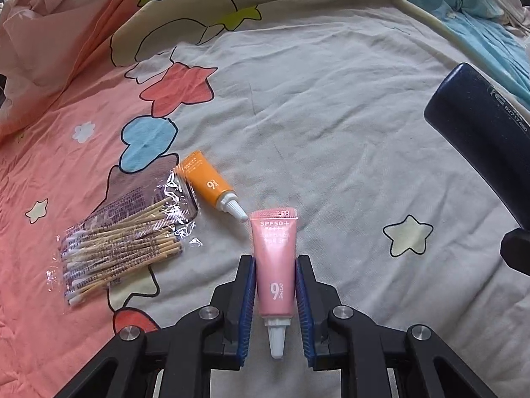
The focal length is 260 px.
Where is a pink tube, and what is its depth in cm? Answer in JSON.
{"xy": [273, 268], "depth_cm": 11.6}
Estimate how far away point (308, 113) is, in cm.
19.3
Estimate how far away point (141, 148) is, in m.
0.19
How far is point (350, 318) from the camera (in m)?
0.07
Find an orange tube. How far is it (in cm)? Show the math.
Position in the image: (208, 185)
Opposite edges: (204, 199), (225, 180)
Size in the image = sqrt((225 - 204)^2 + (199 - 180)^2) = 28 px
Actual size ≈ 1.8 cm
Depth = focal length * actual size / size in the image = 260 * 1.8 / 28 = 16.7 cm
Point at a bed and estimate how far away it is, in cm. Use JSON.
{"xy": [367, 120], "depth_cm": 18.6}
